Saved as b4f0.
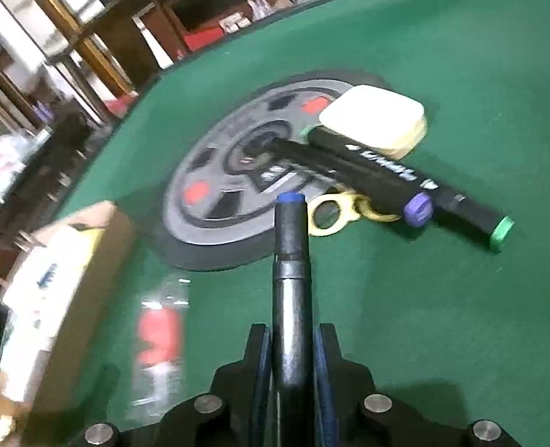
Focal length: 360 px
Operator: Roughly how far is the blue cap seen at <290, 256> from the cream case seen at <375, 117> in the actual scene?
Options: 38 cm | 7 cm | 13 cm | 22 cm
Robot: 13 cm
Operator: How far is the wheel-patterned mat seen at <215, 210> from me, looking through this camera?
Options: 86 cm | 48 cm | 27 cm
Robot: 27 cm
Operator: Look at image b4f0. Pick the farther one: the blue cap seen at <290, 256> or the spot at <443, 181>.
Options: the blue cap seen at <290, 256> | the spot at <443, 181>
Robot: the spot at <443, 181>
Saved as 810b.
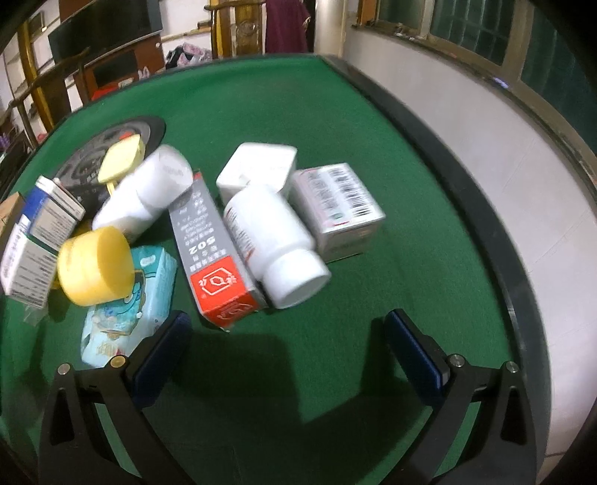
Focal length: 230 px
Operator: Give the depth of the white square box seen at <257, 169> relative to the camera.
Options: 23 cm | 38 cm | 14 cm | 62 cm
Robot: 14 cm
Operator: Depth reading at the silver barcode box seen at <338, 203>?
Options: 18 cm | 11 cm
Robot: 11 cm
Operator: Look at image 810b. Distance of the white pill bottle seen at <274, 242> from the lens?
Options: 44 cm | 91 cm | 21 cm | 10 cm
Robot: 10 cm
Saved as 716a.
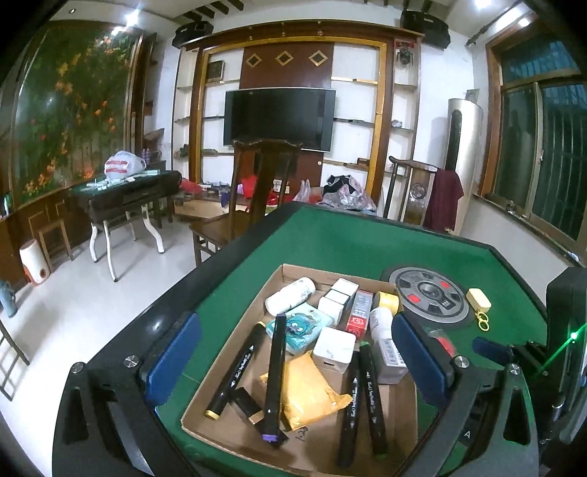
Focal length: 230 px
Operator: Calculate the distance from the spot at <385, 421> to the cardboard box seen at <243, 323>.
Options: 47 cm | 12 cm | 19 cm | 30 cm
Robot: 19 cm
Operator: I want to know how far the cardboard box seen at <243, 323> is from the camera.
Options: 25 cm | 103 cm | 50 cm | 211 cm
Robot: 25 cm
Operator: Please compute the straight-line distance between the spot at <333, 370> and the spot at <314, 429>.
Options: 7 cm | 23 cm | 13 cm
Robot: 7 cm
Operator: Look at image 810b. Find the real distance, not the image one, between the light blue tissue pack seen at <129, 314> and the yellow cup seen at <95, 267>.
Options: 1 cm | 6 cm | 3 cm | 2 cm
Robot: 3 cm
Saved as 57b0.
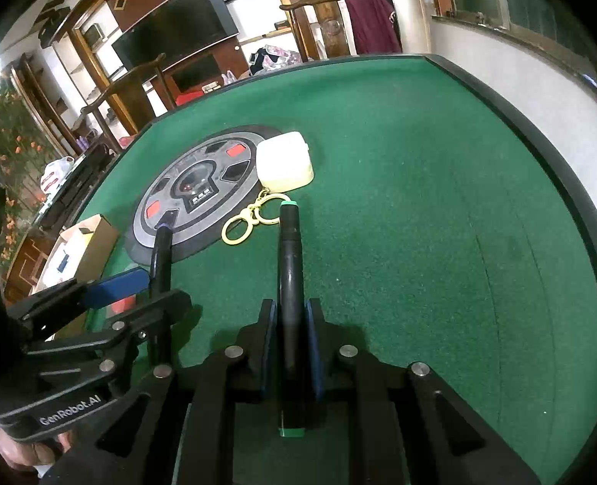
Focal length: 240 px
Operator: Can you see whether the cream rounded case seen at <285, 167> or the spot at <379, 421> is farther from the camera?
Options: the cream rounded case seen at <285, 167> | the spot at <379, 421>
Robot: the cream rounded case seen at <285, 167>
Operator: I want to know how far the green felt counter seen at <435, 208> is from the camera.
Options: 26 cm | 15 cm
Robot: 15 cm
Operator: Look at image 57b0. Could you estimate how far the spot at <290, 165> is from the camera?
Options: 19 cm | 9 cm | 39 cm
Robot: 19 cm
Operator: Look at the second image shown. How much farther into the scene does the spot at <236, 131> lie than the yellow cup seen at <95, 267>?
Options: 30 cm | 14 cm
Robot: 14 cm
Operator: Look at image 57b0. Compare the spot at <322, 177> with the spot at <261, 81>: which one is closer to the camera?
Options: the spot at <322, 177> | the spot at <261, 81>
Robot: the spot at <322, 177>
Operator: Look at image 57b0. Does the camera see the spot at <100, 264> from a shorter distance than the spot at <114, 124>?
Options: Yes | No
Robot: Yes
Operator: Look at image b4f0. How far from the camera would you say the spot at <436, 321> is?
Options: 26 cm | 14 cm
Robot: 14 cm
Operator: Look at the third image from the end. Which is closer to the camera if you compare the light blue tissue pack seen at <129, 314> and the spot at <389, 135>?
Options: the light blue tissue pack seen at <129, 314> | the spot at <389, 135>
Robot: the light blue tissue pack seen at <129, 314>
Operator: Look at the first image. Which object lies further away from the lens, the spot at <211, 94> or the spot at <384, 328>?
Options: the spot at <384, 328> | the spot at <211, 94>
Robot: the spot at <211, 94>
